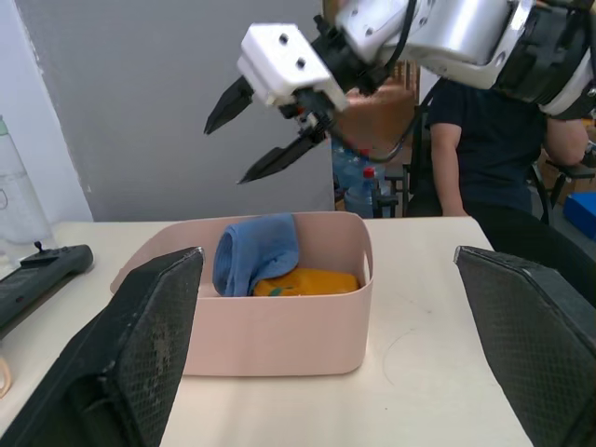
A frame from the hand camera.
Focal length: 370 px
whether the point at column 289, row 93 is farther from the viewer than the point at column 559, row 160 no
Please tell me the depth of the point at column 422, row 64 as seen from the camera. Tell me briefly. The point at column 422, row 64 sits about 0.272m away.
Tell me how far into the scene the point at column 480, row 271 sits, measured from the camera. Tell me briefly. Around 0.087m.
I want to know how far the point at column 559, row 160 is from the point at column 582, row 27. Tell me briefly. About 0.995m.
